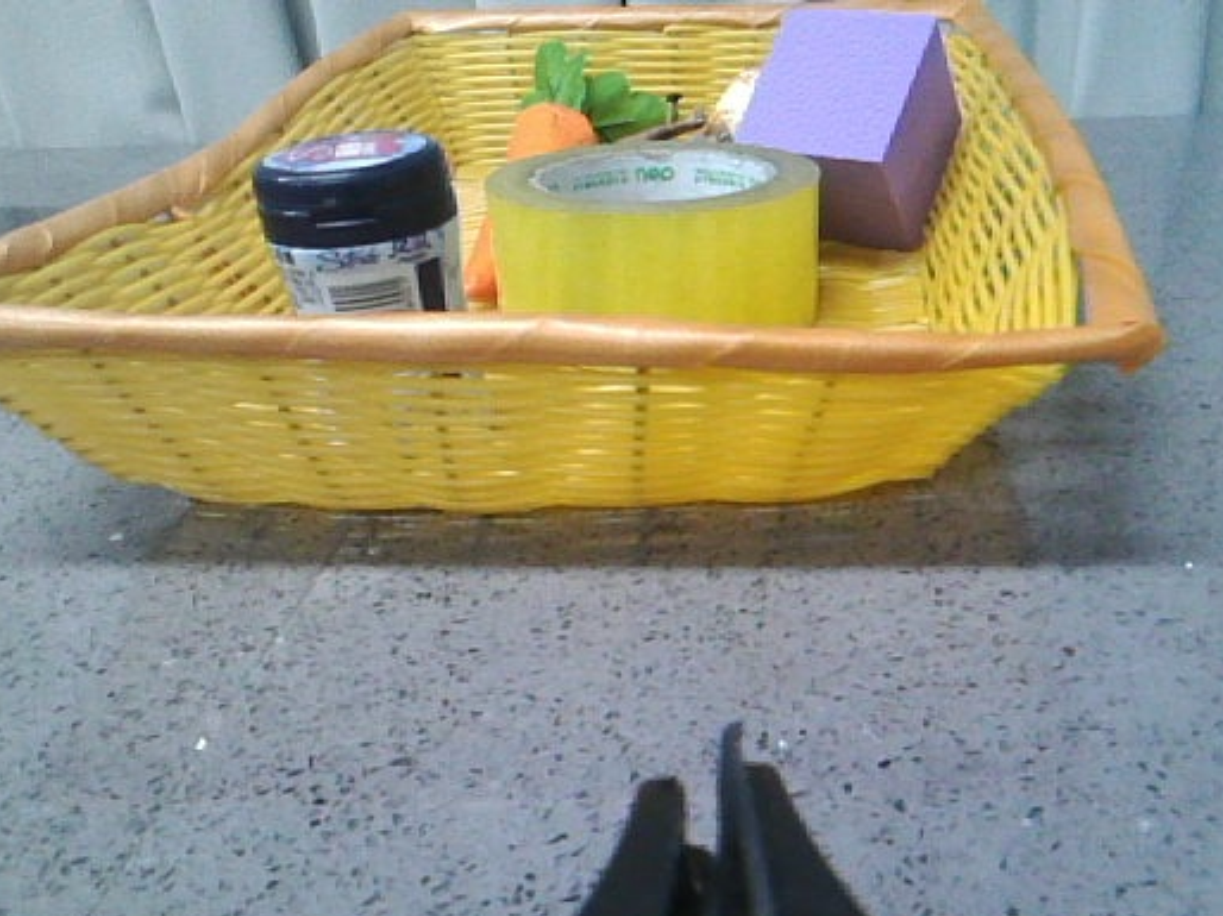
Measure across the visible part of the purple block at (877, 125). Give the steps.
True size ≈ 8.1 cm
Edge pixels: (755, 82), (952, 152)
Size in the image = √((952 − 755)² + (152 − 82)²) = 209 px
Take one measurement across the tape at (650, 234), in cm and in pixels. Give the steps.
True size ≈ 10.1 cm
Edge pixels: (490, 225), (816, 231)
Size in the image = √((816 − 490)² + (231 − 225)²) = 326 px
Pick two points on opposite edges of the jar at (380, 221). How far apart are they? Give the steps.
True size ≈ 4.7 cm
Edge pixels: (262, 228), (457, 218)
Size in the image = √((457 − 262)² + (228 − 218)²) = 195 px
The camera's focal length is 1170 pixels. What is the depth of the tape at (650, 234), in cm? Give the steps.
Depth = focal length × true size ÷ size in the image = 1170 × 10.1 ÷ 326 = 36.2 cm
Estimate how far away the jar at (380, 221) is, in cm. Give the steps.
Depth = focal length × true size ÷ size in the image = 1170 × 4.7 ÷ 195 = 28.2 cm
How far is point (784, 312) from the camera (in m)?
0.363
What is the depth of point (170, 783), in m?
0.226
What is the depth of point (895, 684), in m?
0.242
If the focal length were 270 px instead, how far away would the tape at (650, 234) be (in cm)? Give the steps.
Depth = focal length × true size ÷ size in the image = 270 × 10.1 ÷ 326 = 8.4 cm
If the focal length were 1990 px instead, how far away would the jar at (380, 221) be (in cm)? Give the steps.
Depth = focal length × true size ÷ size in the image = 1990 × 4.7 ÷ 195 = 48.0 cm
